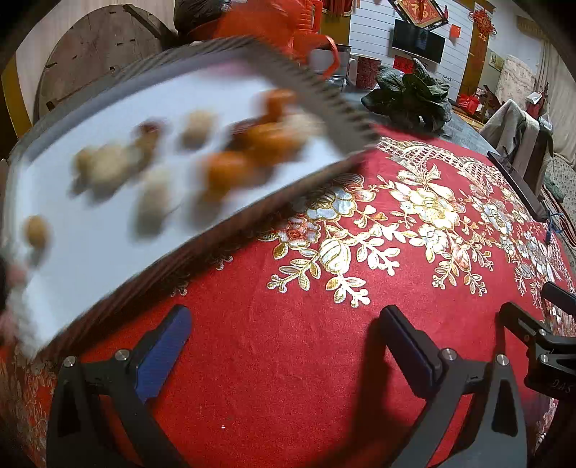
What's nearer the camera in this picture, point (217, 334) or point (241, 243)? Point (217, 334)
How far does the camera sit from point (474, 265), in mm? Around 128 mm
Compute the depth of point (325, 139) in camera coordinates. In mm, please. Around 183 mm
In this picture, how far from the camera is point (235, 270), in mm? Around 130 mm
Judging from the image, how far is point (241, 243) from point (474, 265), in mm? Around 182 mm
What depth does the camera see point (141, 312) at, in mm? Around 111 mm
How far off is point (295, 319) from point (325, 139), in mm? Around 155 mm
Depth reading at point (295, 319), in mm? Around 113 mm
